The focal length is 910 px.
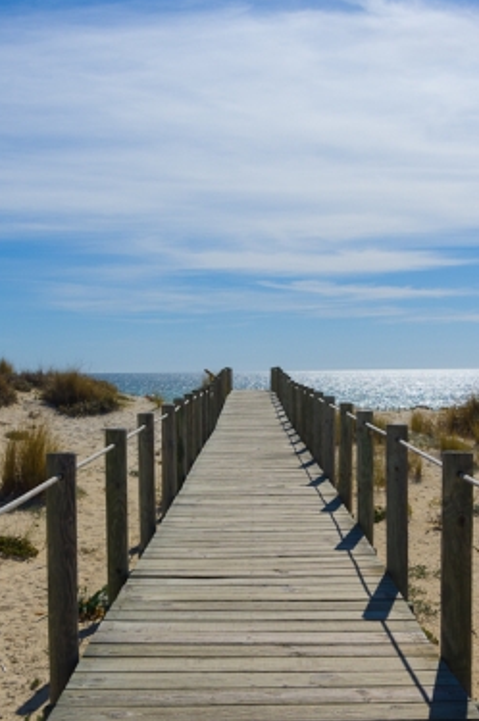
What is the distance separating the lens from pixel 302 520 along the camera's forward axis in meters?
8.49

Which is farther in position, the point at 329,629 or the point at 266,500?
the point at 266,500

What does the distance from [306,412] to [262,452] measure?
3.05ft

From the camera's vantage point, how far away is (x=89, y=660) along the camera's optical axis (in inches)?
186

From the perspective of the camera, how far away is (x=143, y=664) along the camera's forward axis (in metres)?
4.62

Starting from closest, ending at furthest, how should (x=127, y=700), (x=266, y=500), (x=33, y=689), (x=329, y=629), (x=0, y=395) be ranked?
(x=127, y=700) < (x=329, y=629) < (x=33, y=689) < (x=266, y=500) < (x=0, y=395)

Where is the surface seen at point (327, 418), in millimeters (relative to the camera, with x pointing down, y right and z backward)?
(693, 1048, -10766)

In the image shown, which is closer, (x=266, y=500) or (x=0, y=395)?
(x=266, y=500)

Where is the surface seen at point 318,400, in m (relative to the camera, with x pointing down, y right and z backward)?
(0.52, 0.99, -11.39)

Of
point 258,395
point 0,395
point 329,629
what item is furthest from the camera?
point 258,395

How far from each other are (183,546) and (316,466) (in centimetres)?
491

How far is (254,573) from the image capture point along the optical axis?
21.3 feet

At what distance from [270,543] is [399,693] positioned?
3318 millimetres

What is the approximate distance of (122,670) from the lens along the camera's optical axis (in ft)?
14.9

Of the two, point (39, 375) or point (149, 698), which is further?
point (39, 375)

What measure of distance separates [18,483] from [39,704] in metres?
6.64

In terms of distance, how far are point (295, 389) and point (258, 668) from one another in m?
11.8

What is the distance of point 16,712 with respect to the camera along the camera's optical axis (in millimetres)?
5796

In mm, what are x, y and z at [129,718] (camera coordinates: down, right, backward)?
(1571, -481, -3919)

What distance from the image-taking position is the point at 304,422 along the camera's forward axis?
569 inches

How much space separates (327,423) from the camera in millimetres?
10887

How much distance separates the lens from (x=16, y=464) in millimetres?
12531

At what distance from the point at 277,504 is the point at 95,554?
212 centimetres
